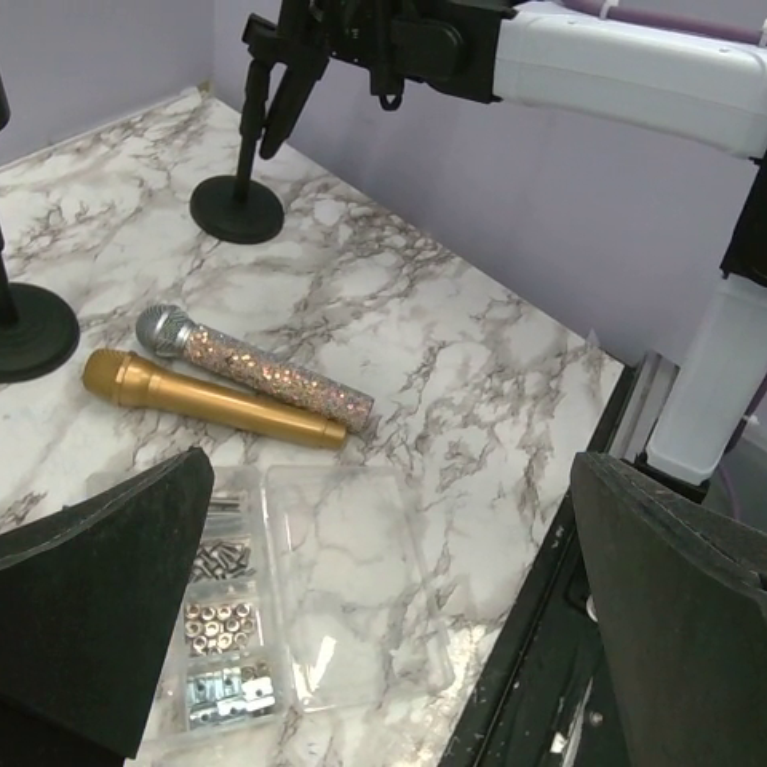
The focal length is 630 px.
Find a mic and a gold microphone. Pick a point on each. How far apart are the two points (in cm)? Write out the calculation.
Mic: at (166, 331), depth: about 57.6 cm
Gold microphone: at (120, 376), depth: about 53.3 cm
Gap across the image: about 4.8 cm
Depth gap = 57.6 - 53.3 = 4.3 cm
Total distance = sqrt(gap across the image^2 + depth gap^2) = sqrt(4.8^2 + 4.3^2) = 6.4 cm
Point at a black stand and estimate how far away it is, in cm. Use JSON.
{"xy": [3, 334], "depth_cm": 55.0}
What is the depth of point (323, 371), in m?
0.66
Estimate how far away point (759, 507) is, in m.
0.75
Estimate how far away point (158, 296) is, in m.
0.65
